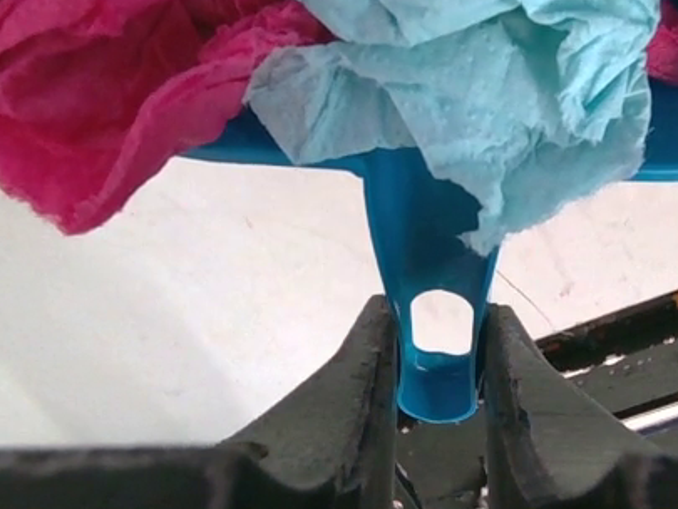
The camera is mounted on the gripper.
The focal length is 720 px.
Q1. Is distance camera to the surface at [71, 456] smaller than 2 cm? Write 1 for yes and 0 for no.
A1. 0

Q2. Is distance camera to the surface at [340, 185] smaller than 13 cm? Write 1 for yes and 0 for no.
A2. 0

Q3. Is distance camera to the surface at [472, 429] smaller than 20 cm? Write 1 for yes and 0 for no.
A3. 0

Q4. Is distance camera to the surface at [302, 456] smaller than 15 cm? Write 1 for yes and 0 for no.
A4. 1

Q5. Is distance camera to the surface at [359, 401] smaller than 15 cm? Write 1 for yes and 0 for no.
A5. 1

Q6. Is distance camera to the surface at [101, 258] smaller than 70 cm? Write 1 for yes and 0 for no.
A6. 1

